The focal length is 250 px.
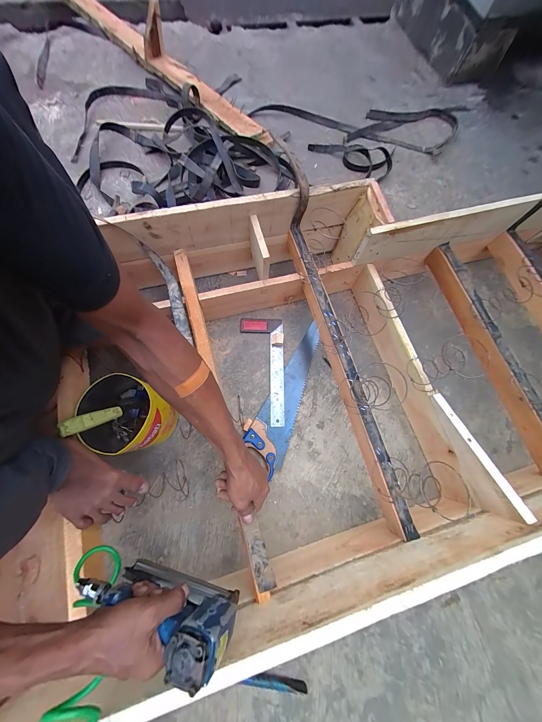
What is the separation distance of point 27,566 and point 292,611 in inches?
21.71

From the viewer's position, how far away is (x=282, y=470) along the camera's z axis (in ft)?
2.002

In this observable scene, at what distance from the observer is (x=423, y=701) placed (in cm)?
48.7

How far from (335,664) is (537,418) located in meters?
0.677

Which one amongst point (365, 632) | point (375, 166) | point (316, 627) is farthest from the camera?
point (375, 166)

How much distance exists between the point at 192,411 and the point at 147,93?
1288 mm

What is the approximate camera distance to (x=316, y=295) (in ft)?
1.958

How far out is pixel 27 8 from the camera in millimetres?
1229

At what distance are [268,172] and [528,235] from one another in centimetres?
87.0

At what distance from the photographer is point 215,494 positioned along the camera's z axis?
0.584 m

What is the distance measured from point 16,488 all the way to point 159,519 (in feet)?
1.132

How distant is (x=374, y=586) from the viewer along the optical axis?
38.0 cm

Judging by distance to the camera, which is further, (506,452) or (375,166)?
(375,166)

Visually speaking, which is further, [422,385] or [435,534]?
[422,385]

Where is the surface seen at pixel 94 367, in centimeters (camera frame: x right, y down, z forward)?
(-43.2, 1.7, 59.9)

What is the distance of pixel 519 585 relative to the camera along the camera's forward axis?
557 mm

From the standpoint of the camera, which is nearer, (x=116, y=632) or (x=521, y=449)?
(x=116, y=632)

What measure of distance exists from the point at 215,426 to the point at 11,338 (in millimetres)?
283

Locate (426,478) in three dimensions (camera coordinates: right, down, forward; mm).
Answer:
(388, 292, 610)

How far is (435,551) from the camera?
0.418m

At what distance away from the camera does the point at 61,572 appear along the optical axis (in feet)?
1.673

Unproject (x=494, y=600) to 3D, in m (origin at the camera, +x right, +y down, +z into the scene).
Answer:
(0.505, 0.541, 0.553)

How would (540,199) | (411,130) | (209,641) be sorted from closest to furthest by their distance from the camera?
1. (209,641)
2. (540,199)
3. (411,130)
